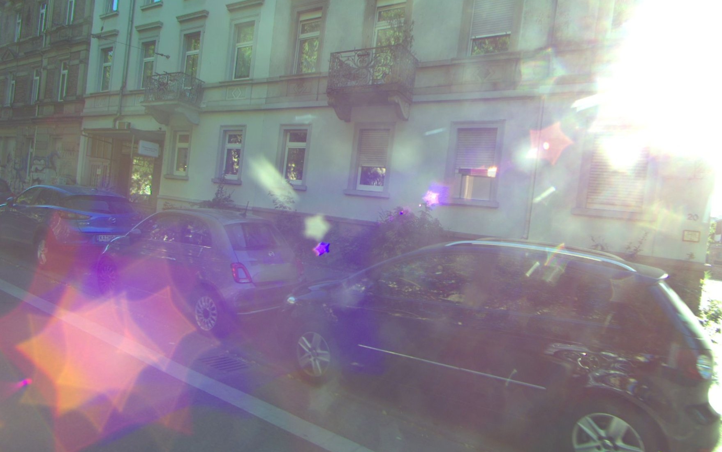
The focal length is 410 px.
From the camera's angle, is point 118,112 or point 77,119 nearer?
point 118,112

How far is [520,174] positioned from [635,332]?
6.97 meters

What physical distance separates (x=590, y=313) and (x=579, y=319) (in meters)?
0.08

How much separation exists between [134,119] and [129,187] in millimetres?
2889

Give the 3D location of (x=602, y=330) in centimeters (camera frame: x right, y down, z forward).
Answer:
(177, 73, 295)

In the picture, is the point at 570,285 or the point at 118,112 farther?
the point at 118,112

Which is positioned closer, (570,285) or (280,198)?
(570,285)

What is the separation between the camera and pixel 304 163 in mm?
15070

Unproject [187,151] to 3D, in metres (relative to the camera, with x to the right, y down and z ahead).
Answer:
(-7.50, -3.09, 17.62)

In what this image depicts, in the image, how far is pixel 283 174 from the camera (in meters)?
13.4

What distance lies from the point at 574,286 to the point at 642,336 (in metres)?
0.53

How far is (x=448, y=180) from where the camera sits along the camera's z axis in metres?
10.3

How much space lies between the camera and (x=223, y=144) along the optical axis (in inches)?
580

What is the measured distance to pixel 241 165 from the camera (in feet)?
46.3

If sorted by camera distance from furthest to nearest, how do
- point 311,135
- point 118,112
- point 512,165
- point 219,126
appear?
point 118,112 → point 219,126 → point 311,135 → point 512,165

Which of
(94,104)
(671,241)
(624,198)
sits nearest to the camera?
(671,241)

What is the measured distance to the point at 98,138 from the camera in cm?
1934

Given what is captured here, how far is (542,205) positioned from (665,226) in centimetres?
225

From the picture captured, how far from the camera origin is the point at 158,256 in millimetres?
5580

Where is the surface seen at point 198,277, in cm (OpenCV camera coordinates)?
(-207, 63, 515)

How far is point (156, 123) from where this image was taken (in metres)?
16.8

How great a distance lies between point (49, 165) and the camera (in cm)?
2138

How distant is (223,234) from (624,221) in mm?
7693
